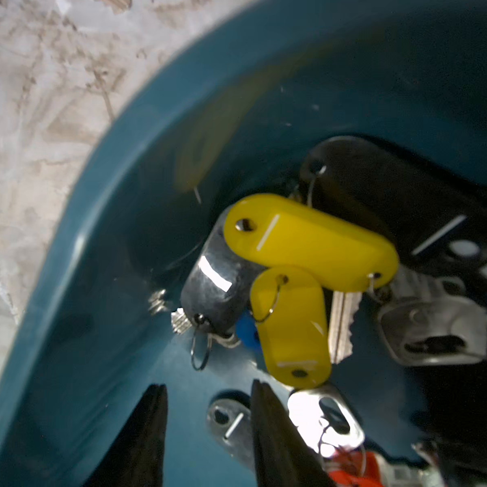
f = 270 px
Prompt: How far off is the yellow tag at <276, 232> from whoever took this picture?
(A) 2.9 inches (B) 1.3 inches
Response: (A)

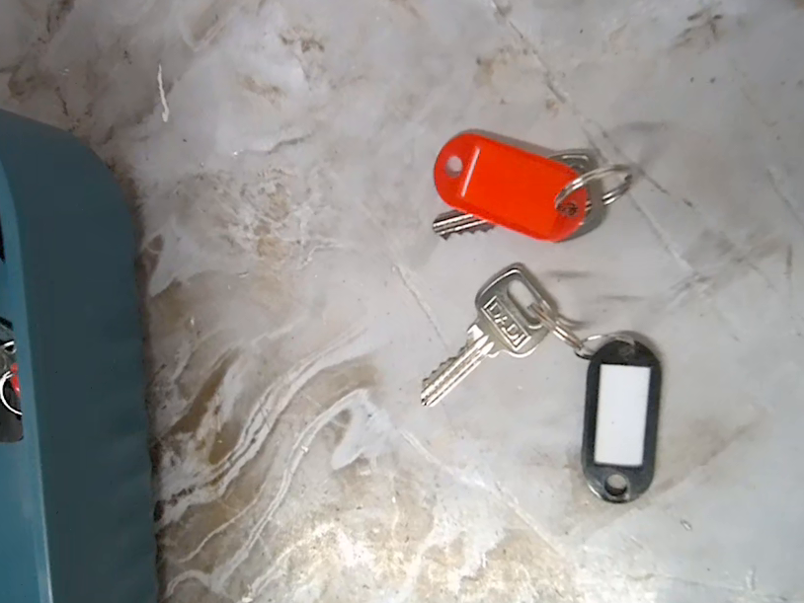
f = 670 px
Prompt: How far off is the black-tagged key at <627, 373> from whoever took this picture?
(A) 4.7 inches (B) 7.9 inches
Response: (B)

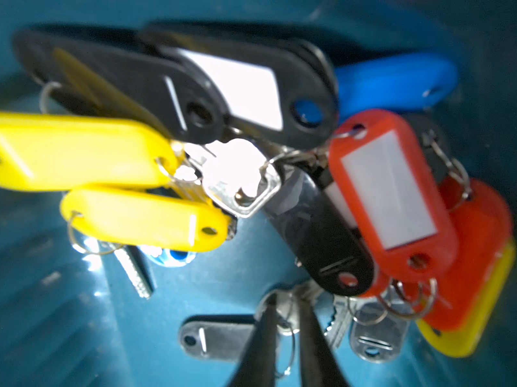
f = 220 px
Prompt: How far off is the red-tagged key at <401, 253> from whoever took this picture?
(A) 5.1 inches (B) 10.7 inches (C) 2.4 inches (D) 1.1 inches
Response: (C)

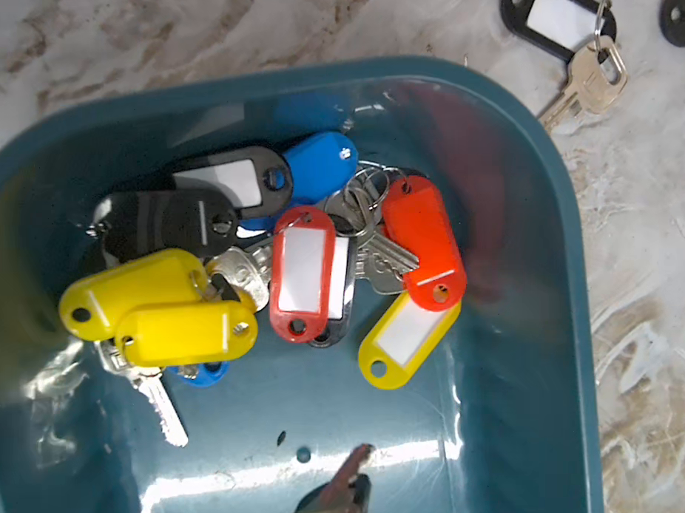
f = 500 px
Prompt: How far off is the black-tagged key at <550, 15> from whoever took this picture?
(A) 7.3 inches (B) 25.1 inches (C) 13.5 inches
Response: (A)

